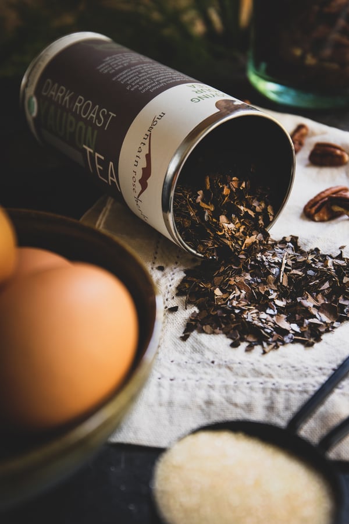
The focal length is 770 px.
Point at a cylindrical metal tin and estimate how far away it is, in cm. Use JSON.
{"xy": [141, 123], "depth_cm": 40.0}
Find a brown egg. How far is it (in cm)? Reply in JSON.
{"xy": [36, 261], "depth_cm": 30.8}
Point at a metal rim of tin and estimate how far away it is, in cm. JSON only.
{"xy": [186, 153], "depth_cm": 37.9}
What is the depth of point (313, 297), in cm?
39.4
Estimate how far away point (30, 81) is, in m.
0.464
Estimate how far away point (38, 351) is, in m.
0.278
